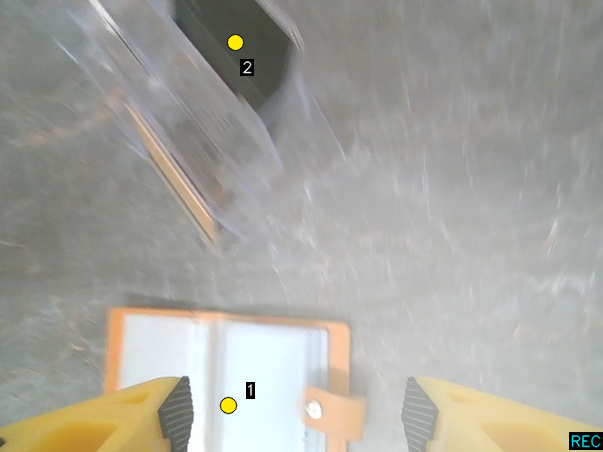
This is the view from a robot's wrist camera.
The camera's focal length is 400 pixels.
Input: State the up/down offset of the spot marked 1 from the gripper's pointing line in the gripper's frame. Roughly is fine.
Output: 5 inches down
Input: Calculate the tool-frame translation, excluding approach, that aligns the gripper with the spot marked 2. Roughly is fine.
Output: 1 inch to the left / 3 inches up
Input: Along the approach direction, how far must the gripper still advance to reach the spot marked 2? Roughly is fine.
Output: 4 inches
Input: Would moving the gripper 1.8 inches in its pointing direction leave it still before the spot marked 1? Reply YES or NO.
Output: YES
